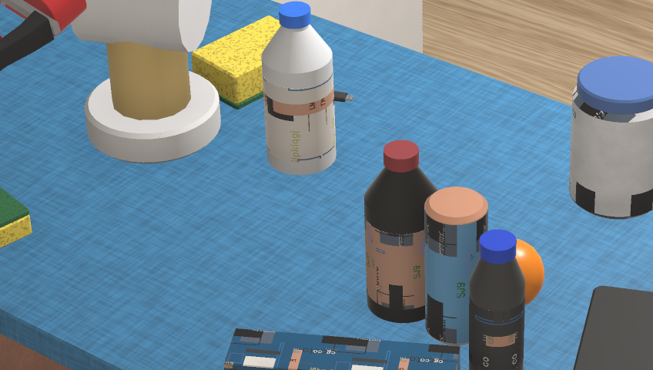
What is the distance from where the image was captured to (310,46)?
193.4 centimetres

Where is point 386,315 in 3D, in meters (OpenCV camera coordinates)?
(0.053, 0.114, 1.797)

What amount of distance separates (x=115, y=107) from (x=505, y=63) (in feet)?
5.022

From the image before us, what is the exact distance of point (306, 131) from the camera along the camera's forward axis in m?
1.967

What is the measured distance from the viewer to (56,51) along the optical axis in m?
2.208

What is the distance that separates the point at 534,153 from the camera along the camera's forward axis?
6.604 ft

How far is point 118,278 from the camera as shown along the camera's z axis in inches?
73.44

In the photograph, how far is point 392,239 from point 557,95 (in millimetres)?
1679

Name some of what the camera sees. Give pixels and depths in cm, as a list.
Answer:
- bottle [299,95]: 194.4 cm

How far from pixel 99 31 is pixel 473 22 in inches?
66.85

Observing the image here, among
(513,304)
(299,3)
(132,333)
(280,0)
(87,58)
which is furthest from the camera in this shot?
(280,0)

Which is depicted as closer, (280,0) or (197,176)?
(197,176)

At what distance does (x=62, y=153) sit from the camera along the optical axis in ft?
6.699

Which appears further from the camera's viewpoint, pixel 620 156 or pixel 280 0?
pixel 280 0

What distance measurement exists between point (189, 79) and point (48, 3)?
0.458 metres

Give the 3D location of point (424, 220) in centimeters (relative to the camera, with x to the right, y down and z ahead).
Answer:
(8.2, 3.0, 172.0)

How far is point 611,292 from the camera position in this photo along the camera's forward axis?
1804 mm

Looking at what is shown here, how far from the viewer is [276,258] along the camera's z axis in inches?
74.12
